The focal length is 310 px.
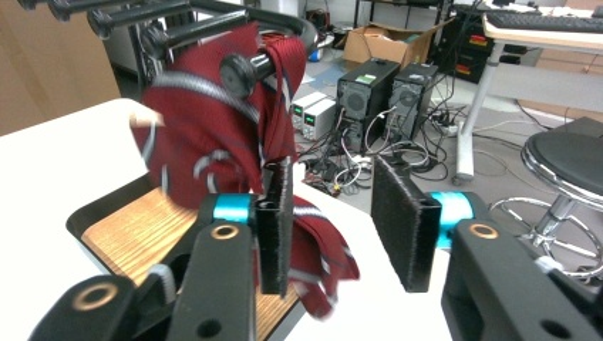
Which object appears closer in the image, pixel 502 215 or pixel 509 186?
pixel 502 215

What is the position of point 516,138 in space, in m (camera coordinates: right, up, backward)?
(1.223, 0.178, -1.741)

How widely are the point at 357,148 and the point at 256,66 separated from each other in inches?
57.58

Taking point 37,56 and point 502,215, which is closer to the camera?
point 502,215

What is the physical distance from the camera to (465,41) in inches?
90.79

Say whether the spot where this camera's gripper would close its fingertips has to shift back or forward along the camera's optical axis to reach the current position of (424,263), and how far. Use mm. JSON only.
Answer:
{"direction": "back", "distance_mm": 33}

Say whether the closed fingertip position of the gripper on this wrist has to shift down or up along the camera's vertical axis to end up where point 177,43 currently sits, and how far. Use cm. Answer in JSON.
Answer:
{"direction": "up", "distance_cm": 5.2}

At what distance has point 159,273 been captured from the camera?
0.213ft

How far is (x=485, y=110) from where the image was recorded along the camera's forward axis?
2.033 m

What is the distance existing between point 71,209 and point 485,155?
5.738ft

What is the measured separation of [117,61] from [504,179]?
2.332m

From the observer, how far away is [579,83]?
1336 millimetres

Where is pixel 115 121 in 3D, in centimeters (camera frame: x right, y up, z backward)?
(-26.9, 7.0, -44.6)

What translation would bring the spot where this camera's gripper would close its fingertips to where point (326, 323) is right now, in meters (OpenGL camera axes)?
(0.009, -0.101, -0.103)

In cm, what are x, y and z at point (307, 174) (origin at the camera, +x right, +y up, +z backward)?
(3.0, -1.9, -139.8)

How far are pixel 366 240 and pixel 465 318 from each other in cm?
21.5

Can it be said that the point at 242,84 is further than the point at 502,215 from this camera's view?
No

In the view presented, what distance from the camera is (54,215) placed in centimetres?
29.4

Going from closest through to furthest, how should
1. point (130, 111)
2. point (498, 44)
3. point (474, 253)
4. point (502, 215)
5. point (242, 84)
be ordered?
1. point (474, 253)
2. point (242, 84)
3. point (130, 111)
4. point (502, 215)
5. point (498, 44)

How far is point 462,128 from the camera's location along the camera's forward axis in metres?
1.604

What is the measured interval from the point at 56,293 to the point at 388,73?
1494mm

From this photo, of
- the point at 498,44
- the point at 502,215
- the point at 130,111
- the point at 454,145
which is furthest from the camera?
the point at 454,145

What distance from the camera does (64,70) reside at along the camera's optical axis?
146.1 centimetres

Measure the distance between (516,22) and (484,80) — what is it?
0.417 m

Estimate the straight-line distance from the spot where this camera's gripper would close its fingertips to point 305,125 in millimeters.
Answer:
1512

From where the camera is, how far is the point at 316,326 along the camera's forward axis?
214 millimetres

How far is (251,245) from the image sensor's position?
0.063m
